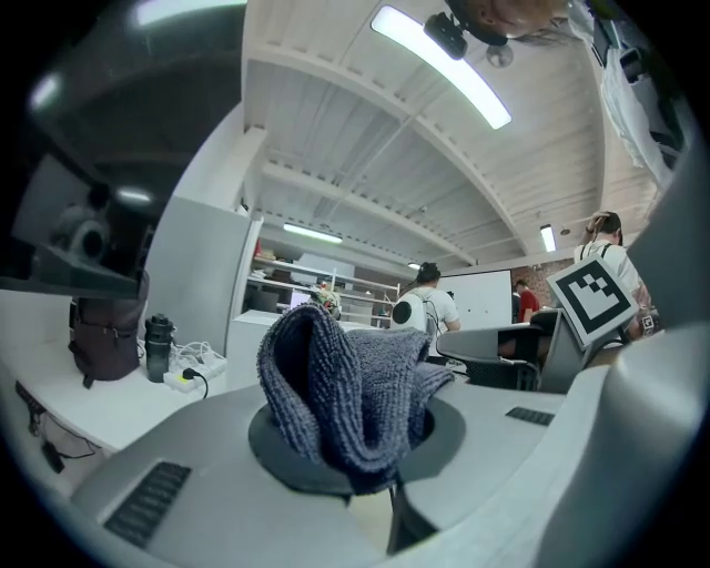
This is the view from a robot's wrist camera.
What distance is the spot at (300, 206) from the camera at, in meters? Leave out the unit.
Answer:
3.091
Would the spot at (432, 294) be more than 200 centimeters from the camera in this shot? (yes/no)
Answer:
No
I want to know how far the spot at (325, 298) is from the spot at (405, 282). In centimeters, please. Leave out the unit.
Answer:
424.2
